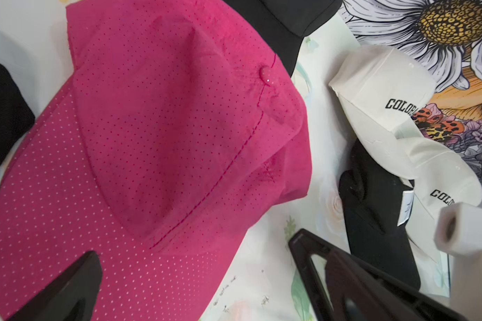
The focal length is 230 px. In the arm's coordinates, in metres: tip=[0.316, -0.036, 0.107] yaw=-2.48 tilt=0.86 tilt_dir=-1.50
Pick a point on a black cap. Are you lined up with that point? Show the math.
Black cap: at (377, 202)
Going straight down, the gripper lands at: (169, 240)
Error right in the image ≈ 0.302 m
Error up in the image ≈ 0.007 m
Image right, in the arm's axes = (cos(yaw), sin(yaw)) = (cos(-2.48), sin(-2.48)) = (-0.789, -0.614)
Image up, in the arm's axes = (-sin(yaw), cos(yaw)) = (0.614, -0.789)
Move = error right · image right + error up · image up = 0.302 · (-0.789, -0.614) + 0.007 · (0.614, -0.789) = (-0.234, -0.191) m
New position = tip + move = (0.316, -0.036) + (-0.234, -0.191) = (0.082, -0.227) m
Distance to move = √((-0.234)² + (-0.191)²) = 0.302 m
Lined up (within 0.02 m)? 0.302 ≥ 0.02, so no
